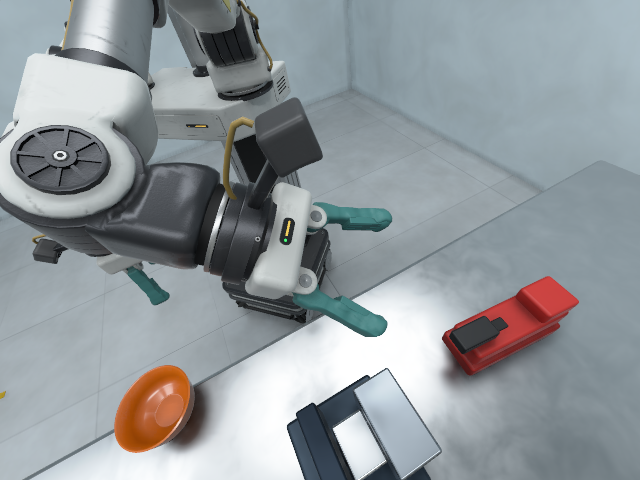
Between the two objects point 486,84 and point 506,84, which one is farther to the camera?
point 486,84

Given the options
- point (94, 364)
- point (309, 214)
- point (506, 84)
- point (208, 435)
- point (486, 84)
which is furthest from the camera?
point (486, 84)

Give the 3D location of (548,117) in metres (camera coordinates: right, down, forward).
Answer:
(1.219, -0.654, 1.442)

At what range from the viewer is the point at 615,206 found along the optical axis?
1.829 ft

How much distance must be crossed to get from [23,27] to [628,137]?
3.43 meters

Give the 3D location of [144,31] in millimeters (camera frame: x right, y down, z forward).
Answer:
(-127, -151, 196)

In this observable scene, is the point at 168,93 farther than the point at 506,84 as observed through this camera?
No

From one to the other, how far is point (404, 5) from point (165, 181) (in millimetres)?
2525

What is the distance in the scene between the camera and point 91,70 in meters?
0.15

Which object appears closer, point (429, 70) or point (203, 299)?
point (203, 299)

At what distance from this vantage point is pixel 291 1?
7.454ft

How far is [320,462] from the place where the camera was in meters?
0.27

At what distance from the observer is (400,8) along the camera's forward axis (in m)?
1.98

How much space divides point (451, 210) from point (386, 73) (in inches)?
60.14

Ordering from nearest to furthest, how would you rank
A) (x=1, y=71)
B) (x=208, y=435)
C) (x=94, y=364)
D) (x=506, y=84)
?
(x=208, y=435) → (x=94, y=364) → (x=506, y=84) → (x=1, y=71)

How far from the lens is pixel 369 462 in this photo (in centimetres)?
28.0

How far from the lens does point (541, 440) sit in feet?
1.13

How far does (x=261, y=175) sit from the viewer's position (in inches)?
5.56

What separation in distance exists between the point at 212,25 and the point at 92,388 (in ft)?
5.27

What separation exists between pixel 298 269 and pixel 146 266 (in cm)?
190.5

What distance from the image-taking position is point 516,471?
33.1 centimetres

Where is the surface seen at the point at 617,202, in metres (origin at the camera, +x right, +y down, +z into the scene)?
(0.620, -0.078, 0.563)

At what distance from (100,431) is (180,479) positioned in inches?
46.02
